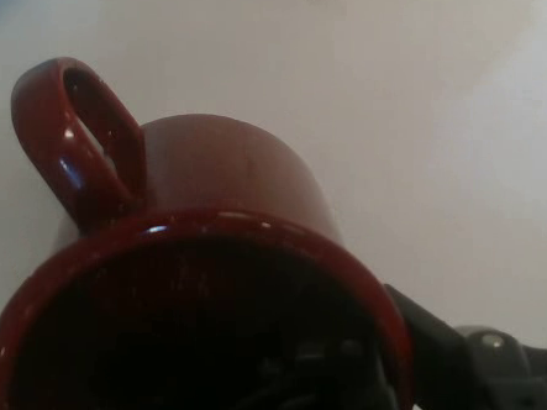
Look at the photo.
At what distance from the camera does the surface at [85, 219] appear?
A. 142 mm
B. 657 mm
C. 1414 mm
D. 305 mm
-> A
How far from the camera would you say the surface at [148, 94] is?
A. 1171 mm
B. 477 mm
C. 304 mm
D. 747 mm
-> C
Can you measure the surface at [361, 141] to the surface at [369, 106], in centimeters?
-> 1.4 cm
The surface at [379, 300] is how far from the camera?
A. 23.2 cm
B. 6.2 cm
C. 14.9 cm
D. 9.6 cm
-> C
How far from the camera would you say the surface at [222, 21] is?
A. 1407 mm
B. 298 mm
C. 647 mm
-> B
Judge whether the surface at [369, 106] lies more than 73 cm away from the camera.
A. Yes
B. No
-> B
